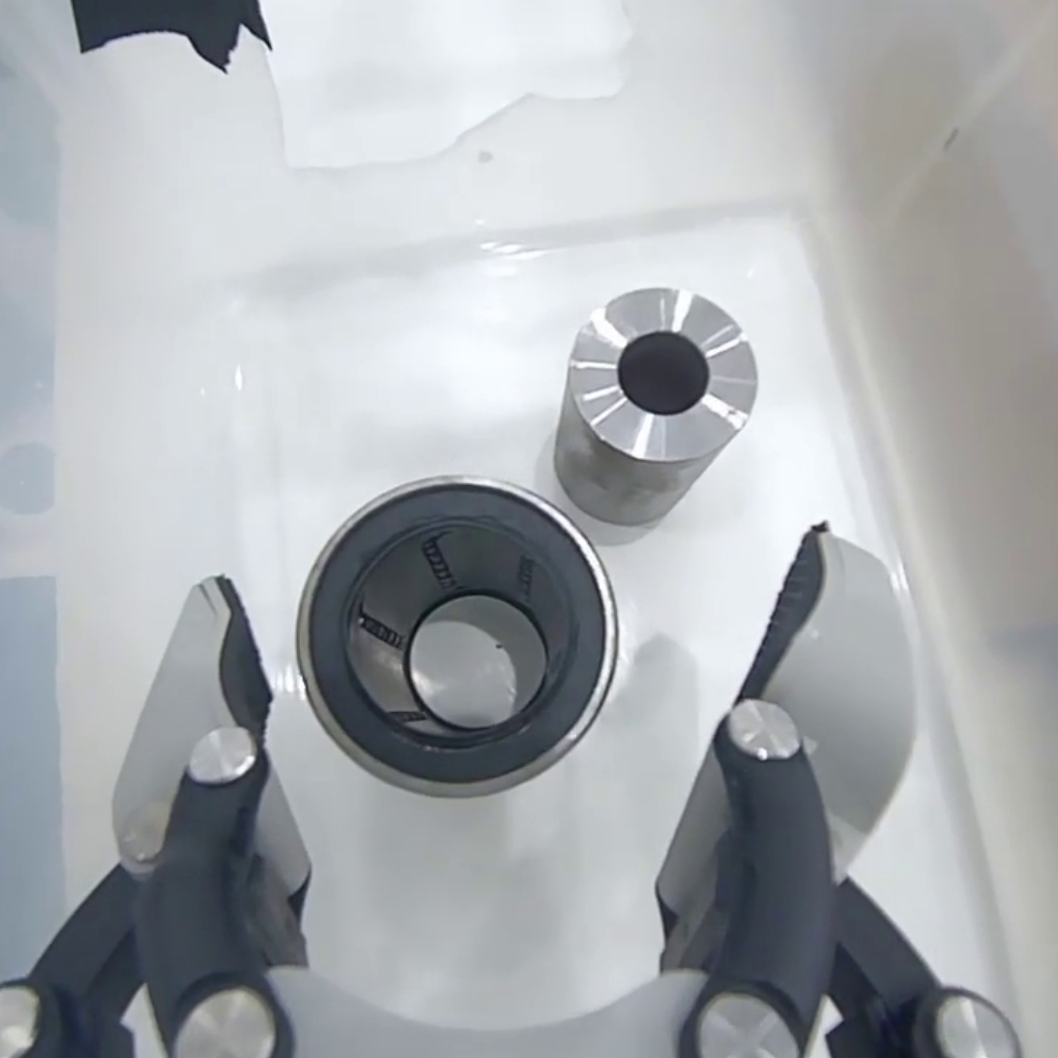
Query: If you cut out the collet and the bearing and pasted them in a row reversing their left-to-right order, which would be leftmost, the bearing or the collet?
Result: The collet
Query: Explaining to a person looking back at the camera: is the collet on their left or right relative to the bearing?
Result: Left
Query: If the screen darkens row by row starting at the bottom, which of the collet or the bearing goes dark first?
Result: The bearing
Query: Looking from the bottom of the picture upward, is the collet seen earlier than the bearing?
Result: No
